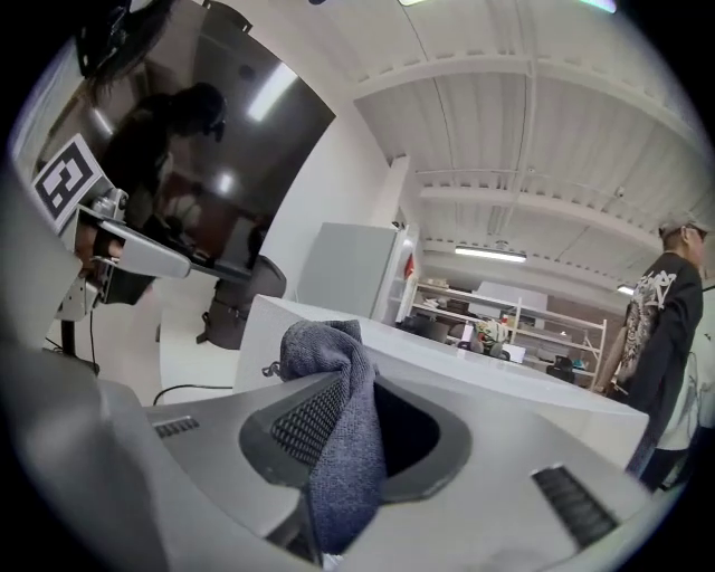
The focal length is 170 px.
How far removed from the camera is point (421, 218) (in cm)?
232.7

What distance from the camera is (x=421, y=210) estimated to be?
2.258m

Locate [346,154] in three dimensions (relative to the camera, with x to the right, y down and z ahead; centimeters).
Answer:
(-9.9, -106.1, 112.9)

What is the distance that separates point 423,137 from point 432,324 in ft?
9.096

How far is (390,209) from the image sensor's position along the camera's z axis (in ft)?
5.171

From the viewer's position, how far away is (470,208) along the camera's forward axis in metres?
2.114

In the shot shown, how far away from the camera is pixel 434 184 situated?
78.50 inches

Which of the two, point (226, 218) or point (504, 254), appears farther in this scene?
point (504, 254)

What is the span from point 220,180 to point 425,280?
10.967 ft

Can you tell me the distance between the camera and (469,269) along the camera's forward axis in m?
3.127

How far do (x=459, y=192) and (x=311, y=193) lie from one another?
1.941 meters

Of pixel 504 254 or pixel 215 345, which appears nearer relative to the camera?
pixel 215 345

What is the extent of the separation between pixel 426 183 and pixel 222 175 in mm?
2437

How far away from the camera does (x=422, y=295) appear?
3.364m

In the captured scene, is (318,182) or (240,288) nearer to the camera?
(240,288)

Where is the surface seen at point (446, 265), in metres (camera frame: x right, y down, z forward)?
(1.886, -0.489, 3.383)

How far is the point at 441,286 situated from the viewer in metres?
3.024

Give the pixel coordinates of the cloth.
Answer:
(336, 365)
